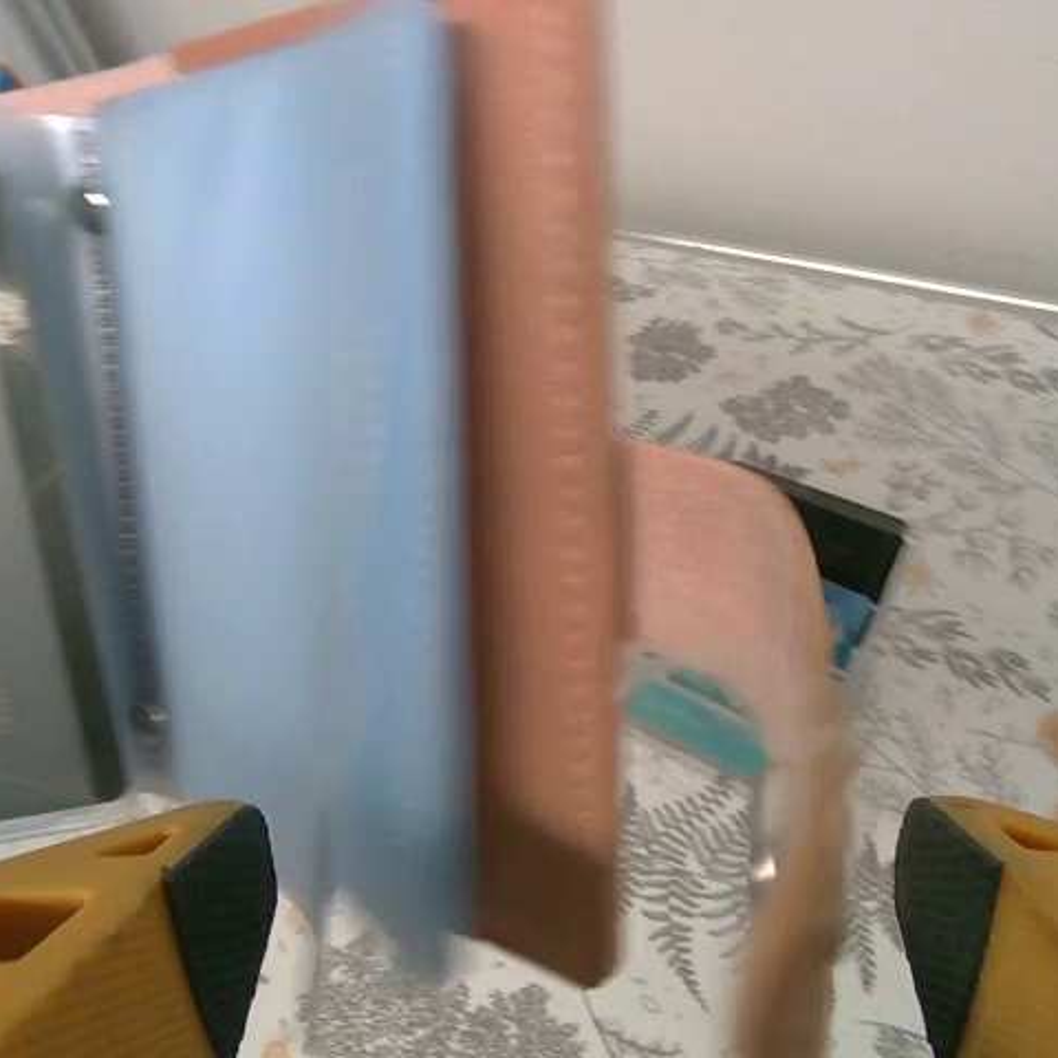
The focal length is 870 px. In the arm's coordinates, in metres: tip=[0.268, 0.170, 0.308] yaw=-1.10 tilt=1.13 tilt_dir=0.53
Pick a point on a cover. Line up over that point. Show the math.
Cover: pixel (534, 486)
Where the gripper would land: (585, 843)
Gap right in the image ≈ -0.001 m
Gap up in the image ≈ 0.022 m
Image right, in the arm's axes = (cos(yaw), sin(yaw)) = (cos(-1.10), sin(-1.10)) = (0.454, -0.891)
Image up, in the arm's axes = (-sin(yaw), cos(yaw)) = (0.891, 0.454)
Move = gap right * image right + gap up * image up = -0.001 * (0.454, -0.891) + 0.022 * (0.891, 0.454) = (0.019, 0.011) m
Goal = tip + move = (0.268, 0.170) + (0.019, 0.011) = (0.287, 0.181) m
Length of the move = sqrt(0.019^2 + 0.011^2) = 0.022 m
Already lined up (within 0.02 m)? 0.022 >= 0.02, so no
